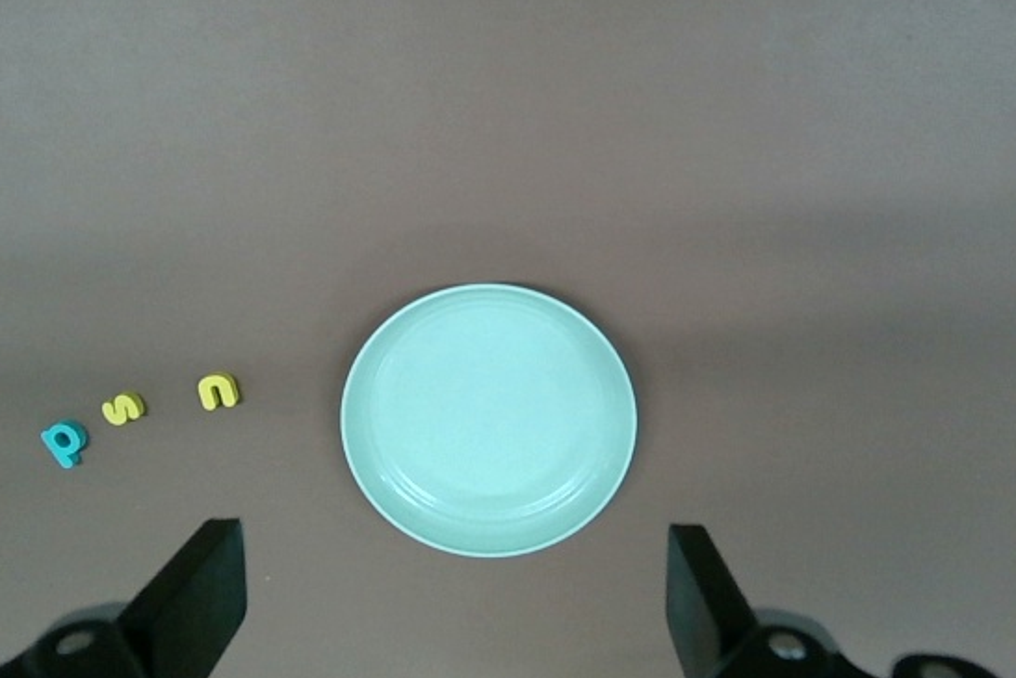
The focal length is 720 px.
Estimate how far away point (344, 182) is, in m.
0.472
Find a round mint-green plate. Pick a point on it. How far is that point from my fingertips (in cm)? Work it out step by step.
Where the fingertips would meet: at (462, 539), depth ≈ 16.4 cm
Round mint-green plate: at (491, 409), depth ≈ 50.0 cm
Ahead = object depth − fingertip depth = 50.0 − 16.4 = 33.6 cm
Right of the fingertips ≈ -0.2 cm
Down from the fingertips ≈ 3.2 cm
Total distance = √(ahead² + right² + down²) = √(33.6² + (-0.2)² + 3.2²) = 33.8 cm
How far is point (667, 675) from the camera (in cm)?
55.0
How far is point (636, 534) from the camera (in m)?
0.525
